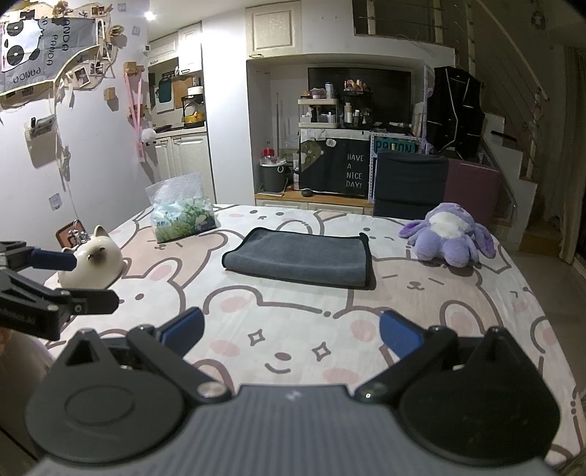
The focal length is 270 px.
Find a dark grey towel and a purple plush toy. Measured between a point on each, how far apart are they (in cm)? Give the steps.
Dark grey towel: at (267, 253), depth ≈ 59.4 cm
Purple plush toy: at (448, 233), depth ≈ 54.3 cm
Gap in the image plane ≈ 40.9 cm
Depth gap = 59.4 - 54.3 = 5.1 cm
Total distance = √(gap in the image plane² + depth gap²) = √(40.9² + 5.1²) = 41.2 cm
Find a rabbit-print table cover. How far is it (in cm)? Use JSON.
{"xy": [269, 331], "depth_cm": 41.7}
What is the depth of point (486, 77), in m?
1.405
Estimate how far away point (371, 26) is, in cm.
148.2
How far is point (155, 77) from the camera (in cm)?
255.6
